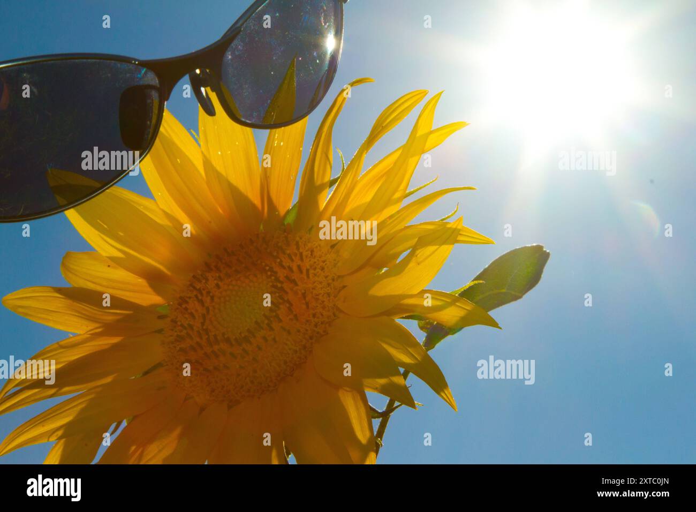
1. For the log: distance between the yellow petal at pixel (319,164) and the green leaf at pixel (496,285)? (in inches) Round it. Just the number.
3
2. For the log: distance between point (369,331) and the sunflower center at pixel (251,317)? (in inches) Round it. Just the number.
2
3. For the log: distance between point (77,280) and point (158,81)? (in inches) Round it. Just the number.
4
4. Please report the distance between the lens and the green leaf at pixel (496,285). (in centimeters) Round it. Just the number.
28
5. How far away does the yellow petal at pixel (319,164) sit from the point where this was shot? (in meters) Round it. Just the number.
0.30
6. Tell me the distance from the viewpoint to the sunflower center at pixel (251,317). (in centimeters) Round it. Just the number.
30
